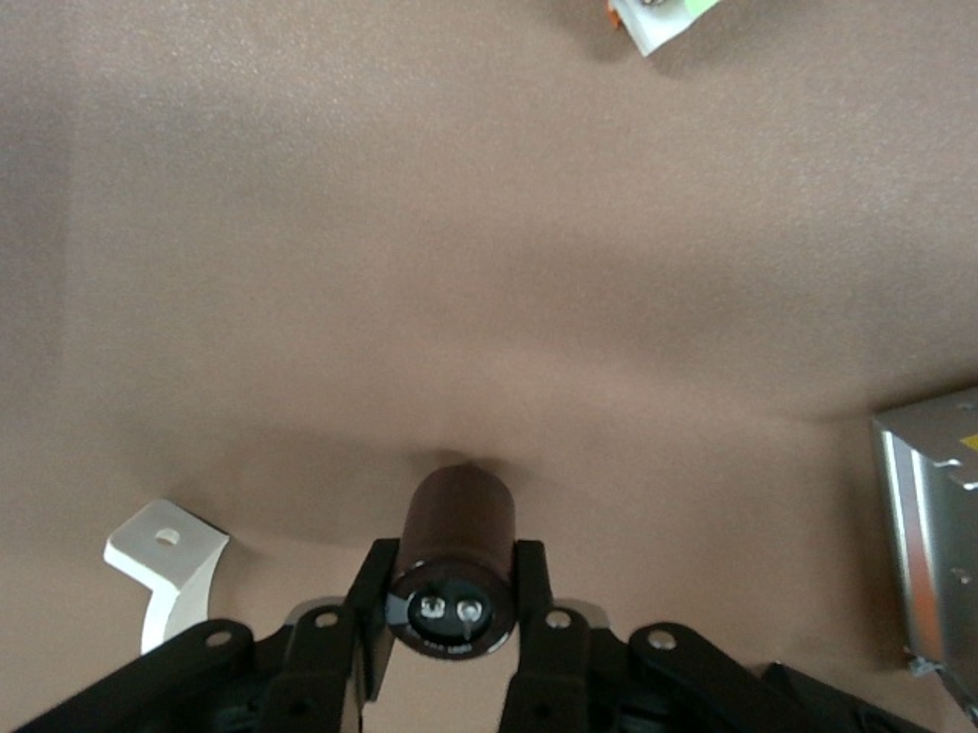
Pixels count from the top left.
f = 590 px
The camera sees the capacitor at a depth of 0.129 metres.
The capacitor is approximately 0.026 metres in width.
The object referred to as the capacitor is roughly 0.049 metres long.
